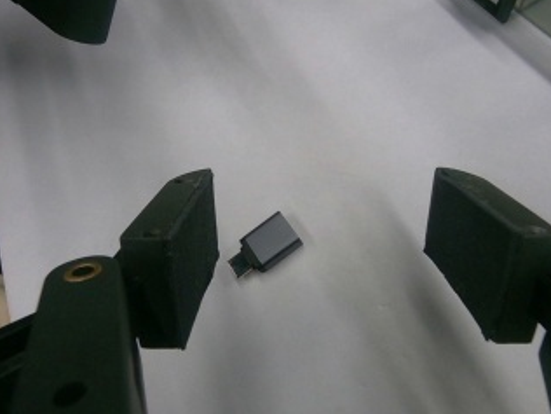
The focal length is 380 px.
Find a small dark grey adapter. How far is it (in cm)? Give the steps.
Position in the image: (271, 240)
Edge pixels: (233, 270), (291, 227)
Size in the image = sqrt((291 - 233)^2 + (270 - 227)^2) = 72 px
Physical size: about 2.6 cm
Distance from the camera = focal length * physical size / size in the image = 380 * 2.6 / 72 = 13.7 cm
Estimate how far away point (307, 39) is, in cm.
17.2
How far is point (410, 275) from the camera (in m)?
0.124
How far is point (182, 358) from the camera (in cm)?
13.1
